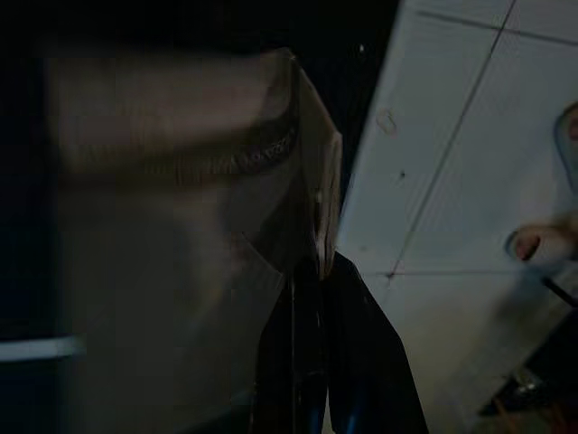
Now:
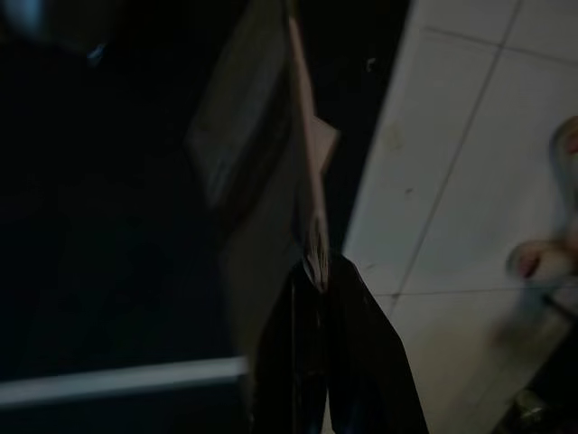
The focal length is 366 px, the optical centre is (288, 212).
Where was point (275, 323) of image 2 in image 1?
on the gripper
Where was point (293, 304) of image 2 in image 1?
on the gripper
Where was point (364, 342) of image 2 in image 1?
on the gripper
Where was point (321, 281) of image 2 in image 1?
on the gripper
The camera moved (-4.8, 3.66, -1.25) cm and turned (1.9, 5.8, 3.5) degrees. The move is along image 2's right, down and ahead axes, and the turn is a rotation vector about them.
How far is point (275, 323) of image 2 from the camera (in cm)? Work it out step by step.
In image 1: it moves with the camera, so can't triangulate
Depth ≈ 7.8 cm
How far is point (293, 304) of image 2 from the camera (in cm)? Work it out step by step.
In image 1: it moves with the camera, so can't triangulate
Depth ≈ 8.0 cm
